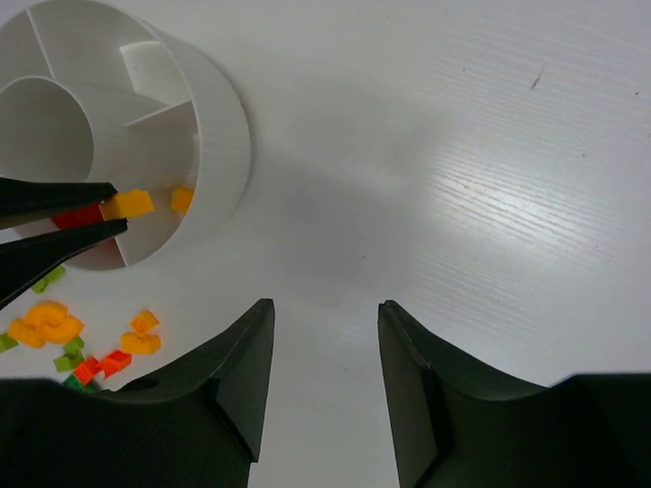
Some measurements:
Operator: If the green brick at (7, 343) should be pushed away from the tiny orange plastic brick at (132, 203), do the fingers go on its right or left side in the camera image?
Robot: right
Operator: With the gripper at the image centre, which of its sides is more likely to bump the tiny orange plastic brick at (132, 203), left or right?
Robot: left
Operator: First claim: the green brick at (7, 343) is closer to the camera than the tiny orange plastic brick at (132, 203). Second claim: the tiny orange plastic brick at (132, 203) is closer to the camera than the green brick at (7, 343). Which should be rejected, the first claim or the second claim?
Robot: the first claim
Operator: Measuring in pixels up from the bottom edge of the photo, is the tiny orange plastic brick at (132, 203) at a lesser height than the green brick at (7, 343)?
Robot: no
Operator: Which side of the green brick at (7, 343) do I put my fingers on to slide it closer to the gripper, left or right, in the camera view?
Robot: left
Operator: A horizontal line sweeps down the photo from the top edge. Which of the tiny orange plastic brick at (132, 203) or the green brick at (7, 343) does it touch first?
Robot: the tiny orange plastic brick
